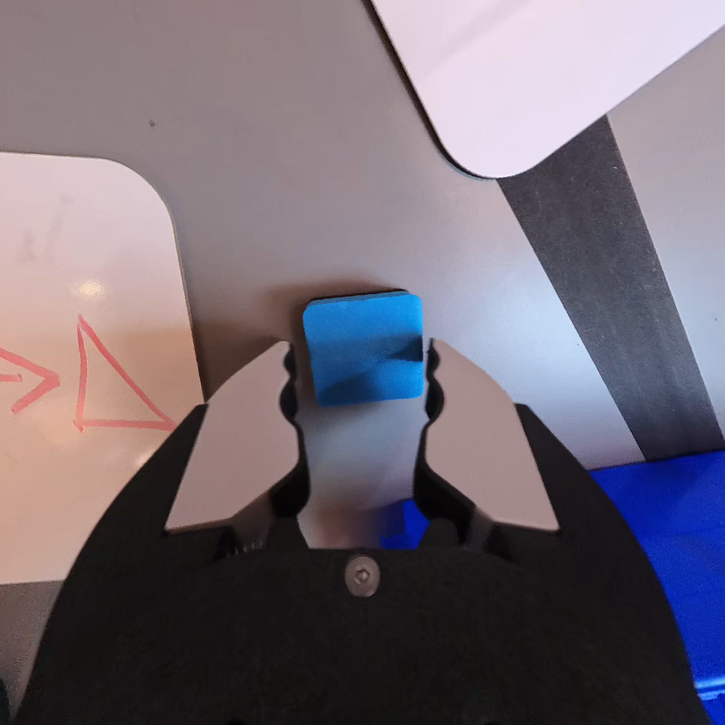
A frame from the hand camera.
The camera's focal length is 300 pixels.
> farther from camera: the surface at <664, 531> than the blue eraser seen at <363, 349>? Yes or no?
yes
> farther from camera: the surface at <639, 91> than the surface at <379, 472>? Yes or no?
no
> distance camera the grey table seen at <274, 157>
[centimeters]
11.9 cm from the camera.
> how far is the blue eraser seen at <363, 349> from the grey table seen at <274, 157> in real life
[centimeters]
About 8.3 cm, straight-line.
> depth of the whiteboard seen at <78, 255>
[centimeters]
Roughly 12.5 cm from the viewpoint.
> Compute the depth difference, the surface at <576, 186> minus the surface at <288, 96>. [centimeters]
Something like 2.1 cm.
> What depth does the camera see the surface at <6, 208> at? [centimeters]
That's 11.7 cm.
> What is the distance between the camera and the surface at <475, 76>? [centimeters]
Somewhere near 11.2 cm.
